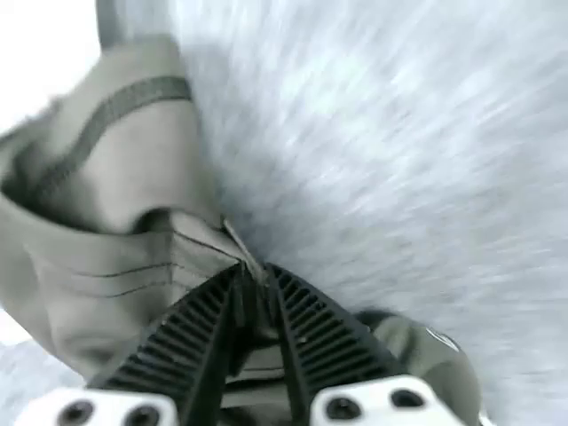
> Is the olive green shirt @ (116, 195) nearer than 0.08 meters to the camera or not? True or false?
false
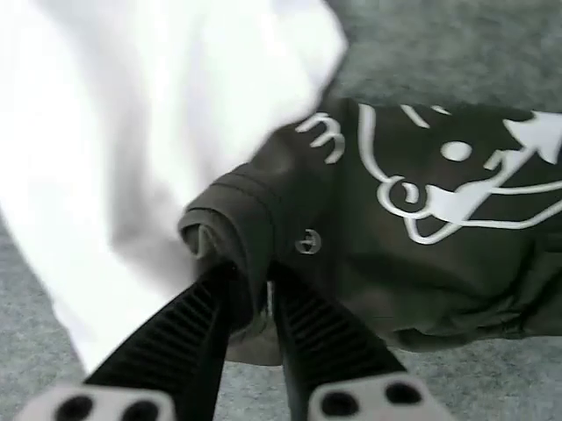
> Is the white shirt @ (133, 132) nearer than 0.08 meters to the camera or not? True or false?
false
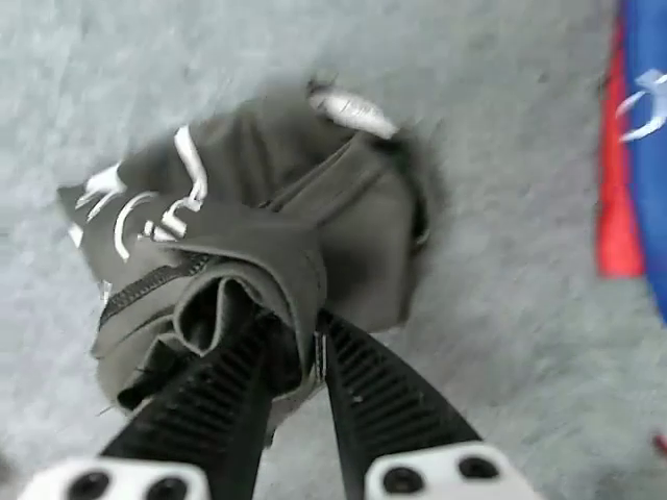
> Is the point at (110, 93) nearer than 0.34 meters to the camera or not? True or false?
true
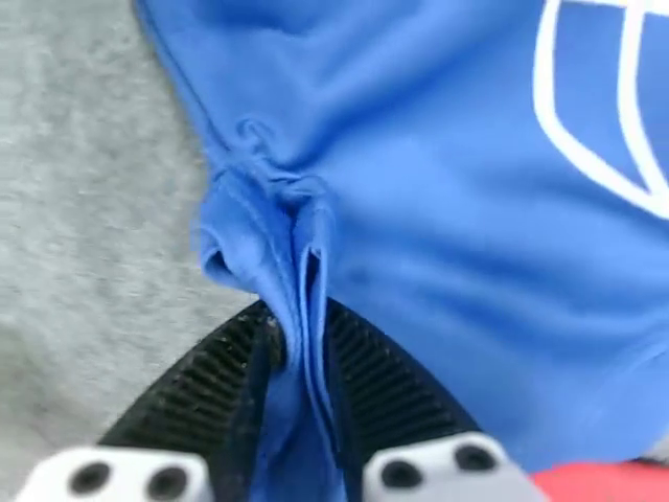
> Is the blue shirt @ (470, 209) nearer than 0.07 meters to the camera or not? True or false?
false
